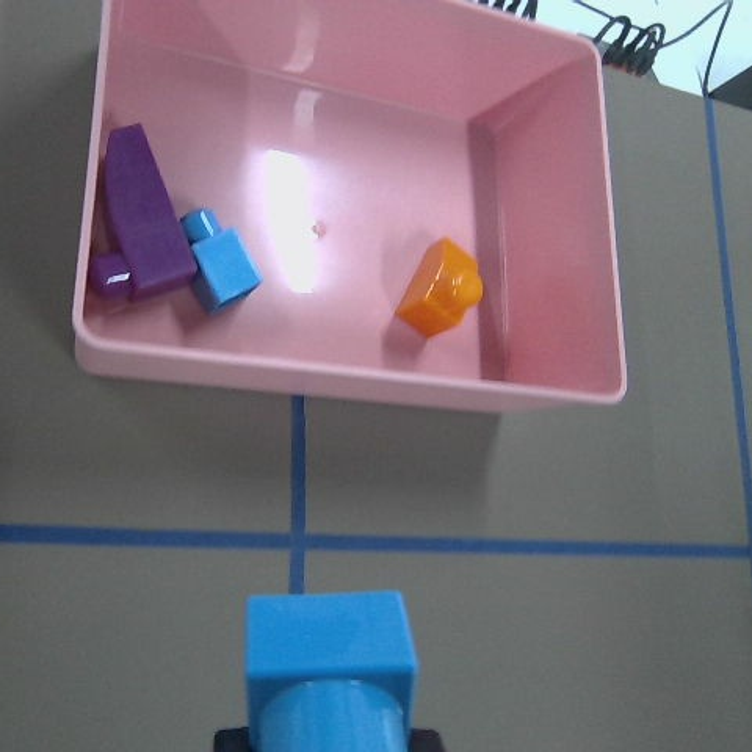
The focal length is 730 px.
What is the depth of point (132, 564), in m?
0.42
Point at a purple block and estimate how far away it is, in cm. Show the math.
Position in the image: (144, 226)
Edge pixels: (117, 128), (166, 290)
Span in pixels = √((166 − 117)² + (290 − 128)²) = 169 px
True span ≈ 10.2 cm
Depth = focal length × true span ÷ span in pixels = 730 × 10.2 ÷ 169 = 44.1 cm
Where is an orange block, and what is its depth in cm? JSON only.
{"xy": [444, 289], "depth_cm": 47.3}
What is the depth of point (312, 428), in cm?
47.3
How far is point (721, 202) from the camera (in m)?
0.65
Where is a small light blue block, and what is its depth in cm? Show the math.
Position in the image: (343, 635)
Edge pixels: (246, 671), (415, 662)
Span in pixels = √((415 − 246)² + (671 − 662)²) = 169 px
True span ≈ 3.6 cm
Depth = focal length × true span ÷ span in pixels = 730 × 3.6 ÷ 169 = 15.6 cm
